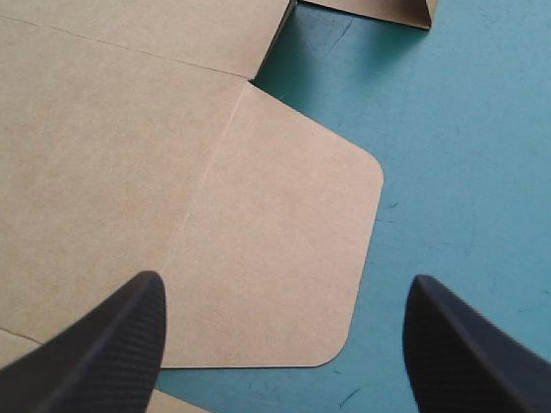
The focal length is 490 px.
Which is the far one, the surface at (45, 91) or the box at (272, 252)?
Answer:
I'd go with the surface at (45, 91).
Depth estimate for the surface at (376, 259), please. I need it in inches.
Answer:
Somewhere near 10.4 inches.
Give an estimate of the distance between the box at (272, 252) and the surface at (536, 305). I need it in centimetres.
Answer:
13.8 centimetres or so.
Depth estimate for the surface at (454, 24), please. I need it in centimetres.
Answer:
Roughly 35.4 centimetres.
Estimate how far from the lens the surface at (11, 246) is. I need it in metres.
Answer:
0.260 metres from the camera.
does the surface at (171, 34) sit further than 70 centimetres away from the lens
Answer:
no
